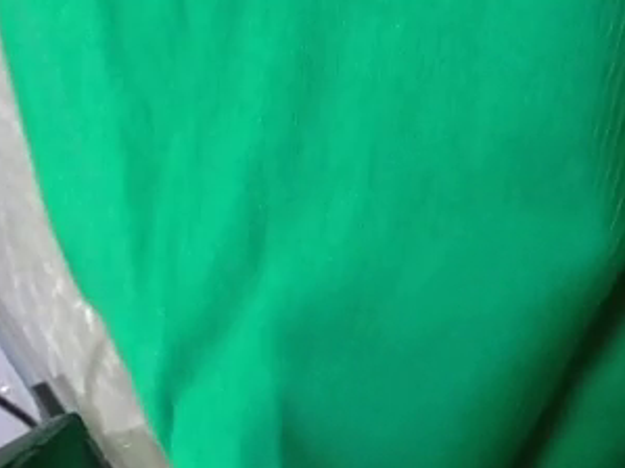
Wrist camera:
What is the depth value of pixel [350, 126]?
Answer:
11.5 cm
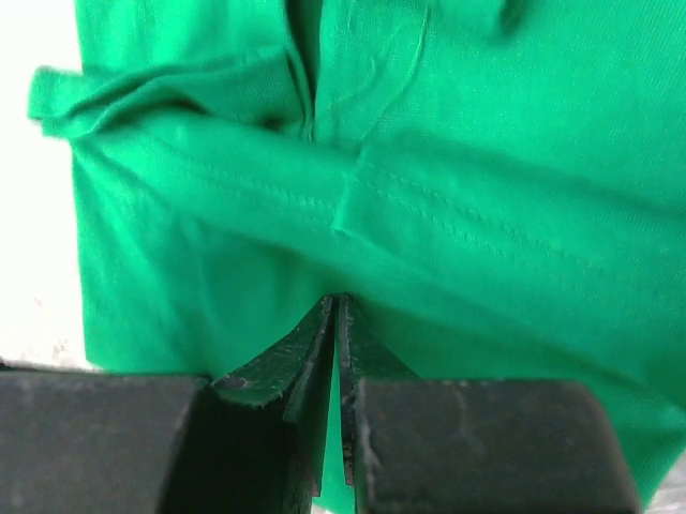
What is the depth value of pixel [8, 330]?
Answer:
30.8 cm
